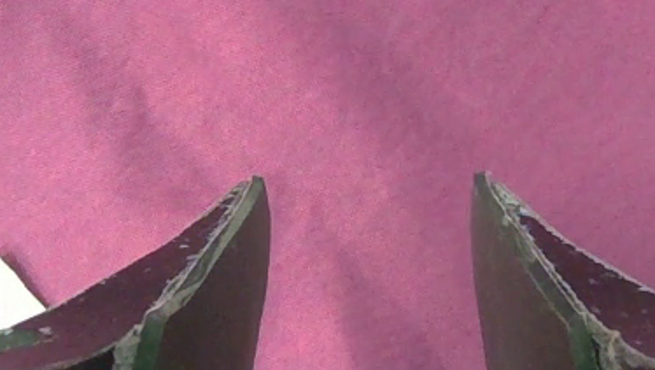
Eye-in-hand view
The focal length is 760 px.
Question: Say the depth of the spot at x=286, y=269. I need it in millimetres.
Answer: 208

Question: Say the depth of the spot at x=380, y=237. I need it in millimetres.
Answer: 206

Question: Say the depth of the spot at x=421, y=362. I need it in millimetres.
Answer: 205

Question: Say the depth of the spot at x=260, y=235. I need it in millimetres.
Answer: 134

Question: Say the depth of the spot at x=298, y=174. I need it in millimetres.
Answer: 208

Question: Say the depth of the spot at x=421, y=65. I need it in millimetres.
Answer: 206

